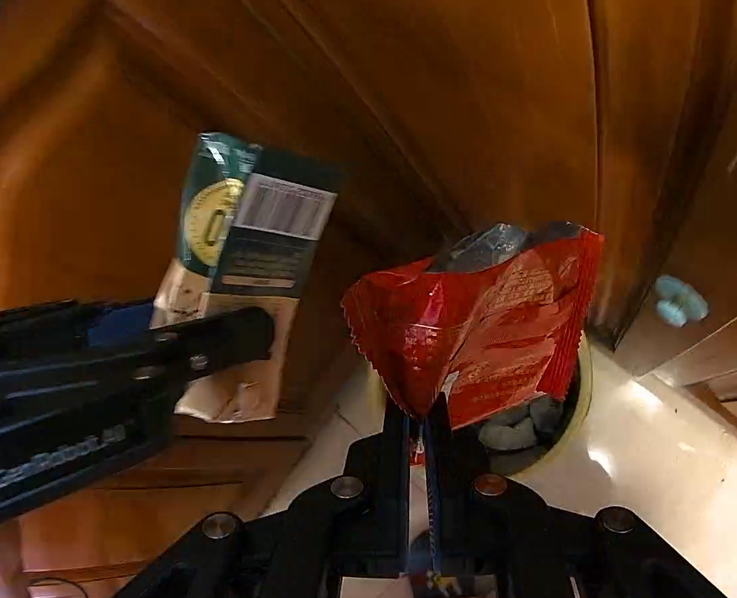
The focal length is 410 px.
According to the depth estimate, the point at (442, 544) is 6 cm from the camera.
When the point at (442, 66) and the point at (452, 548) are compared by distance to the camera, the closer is the point at (452, 548).
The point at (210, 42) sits 25 cm from the camera.
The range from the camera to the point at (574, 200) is 26 cm.
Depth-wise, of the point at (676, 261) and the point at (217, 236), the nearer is the point at (217, 236).
